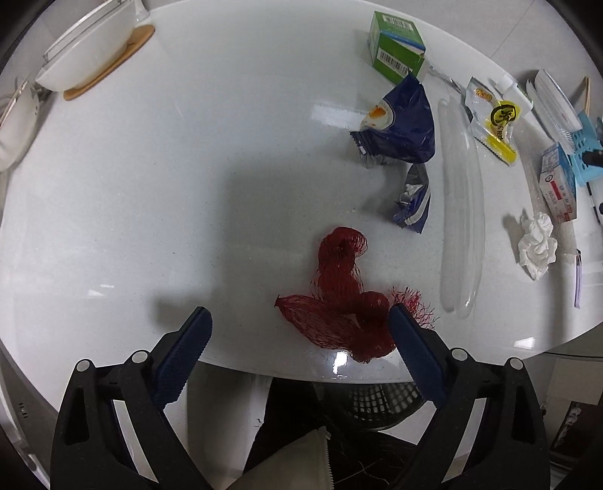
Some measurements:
closer to camera: the wrapper at (405, 124) or the white counter at (189, 189)?
Options: the white counter | the wrapper
=> the wrapper
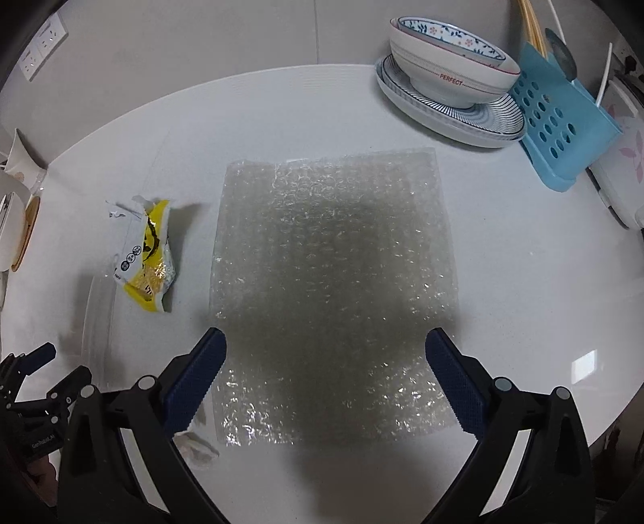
closer to camera: the bubble wrap sheet at (334, 258) or the surface at (160, 92)?
Options: the surface at (160, 92) | the bubble wrap sheet at (334, 258)
=> the bubble wrap sheet at (334, 258)
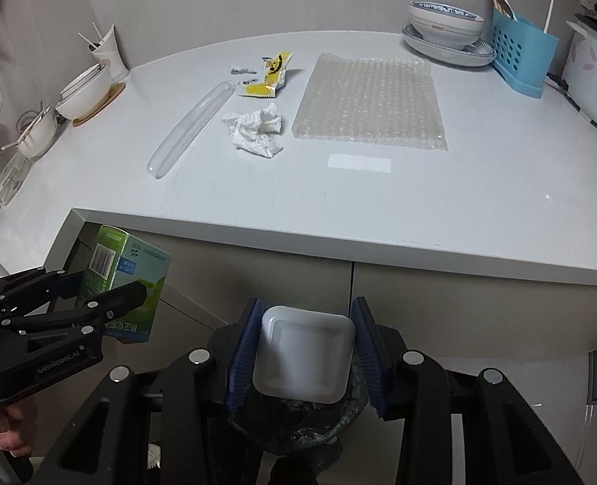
closer to camera: the crumpled tissue at (258, 130) or the yellow wrapper at (269, 75)?
Options: the crumpled tissue | the yellow wrapper
=> the crumpled tissue
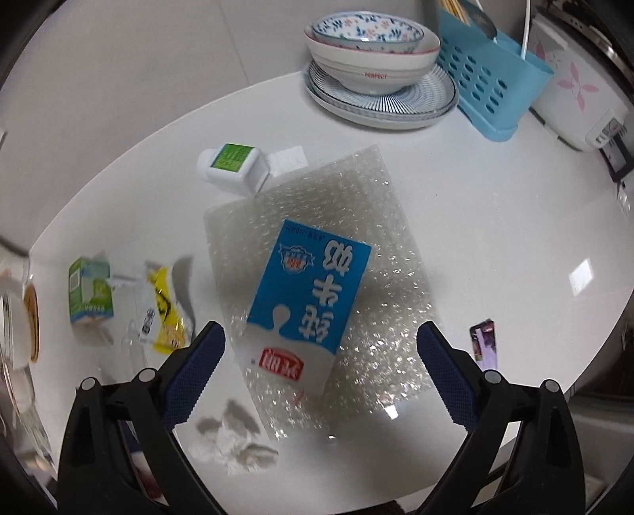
closer to camera: the tissue at (232, 440) or the surface at (187, 257)?
Options: the surface at (187, 257) | the tissue at (232, 440)
=> the tissue at (232, 440)
